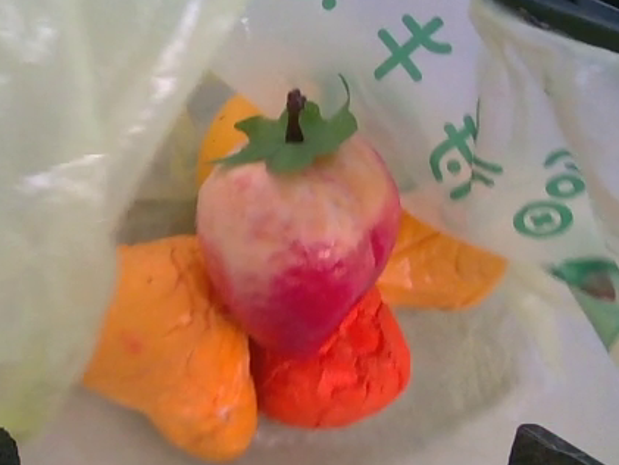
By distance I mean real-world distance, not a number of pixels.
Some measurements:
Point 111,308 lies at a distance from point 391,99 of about 10.7 cm.
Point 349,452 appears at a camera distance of 24.6 cm.
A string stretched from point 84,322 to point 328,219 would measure 9.5 cm.
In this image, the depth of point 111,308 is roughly 17.8 cm.
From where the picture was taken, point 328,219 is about 15.2 cm away.
